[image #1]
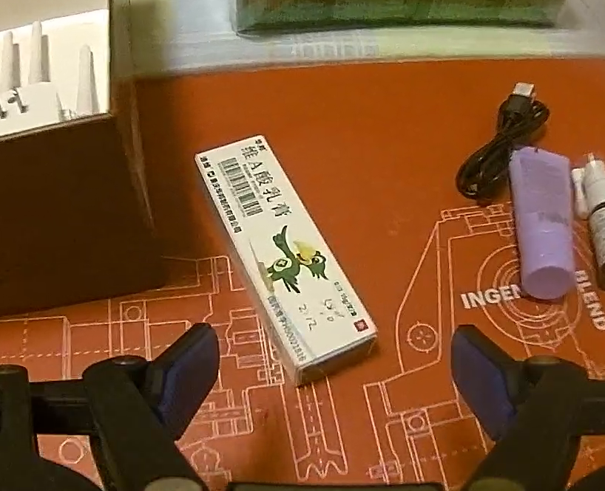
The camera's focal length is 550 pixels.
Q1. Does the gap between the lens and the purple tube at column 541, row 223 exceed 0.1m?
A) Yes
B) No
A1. A

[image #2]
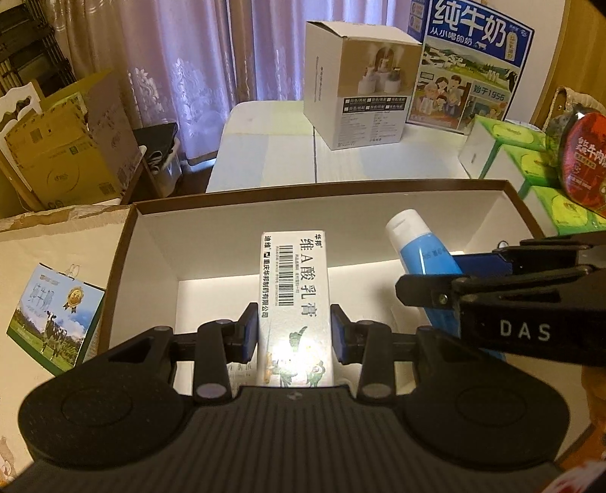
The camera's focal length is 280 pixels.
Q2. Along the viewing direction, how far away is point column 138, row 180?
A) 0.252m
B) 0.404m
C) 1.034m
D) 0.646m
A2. C

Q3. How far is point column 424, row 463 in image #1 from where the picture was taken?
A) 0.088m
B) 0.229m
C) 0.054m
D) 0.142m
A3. B

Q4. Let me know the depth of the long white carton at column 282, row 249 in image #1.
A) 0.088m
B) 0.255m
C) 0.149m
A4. B

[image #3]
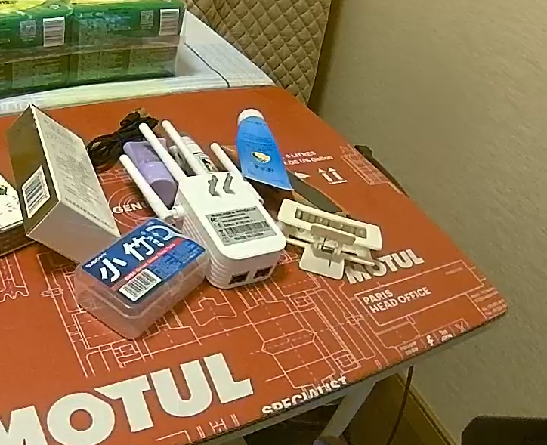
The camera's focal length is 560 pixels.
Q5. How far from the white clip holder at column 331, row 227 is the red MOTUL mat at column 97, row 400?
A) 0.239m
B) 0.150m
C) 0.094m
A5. A

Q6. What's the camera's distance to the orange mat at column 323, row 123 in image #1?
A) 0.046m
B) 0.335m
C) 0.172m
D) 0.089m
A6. B

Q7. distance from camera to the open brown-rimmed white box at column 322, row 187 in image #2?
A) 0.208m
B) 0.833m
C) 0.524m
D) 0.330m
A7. A

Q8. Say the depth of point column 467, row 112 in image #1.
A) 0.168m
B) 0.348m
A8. B

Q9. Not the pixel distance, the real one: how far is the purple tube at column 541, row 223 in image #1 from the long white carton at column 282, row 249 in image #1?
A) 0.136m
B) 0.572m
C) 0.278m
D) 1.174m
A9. A

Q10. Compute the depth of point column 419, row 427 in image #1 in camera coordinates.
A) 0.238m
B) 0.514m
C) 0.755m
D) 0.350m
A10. A

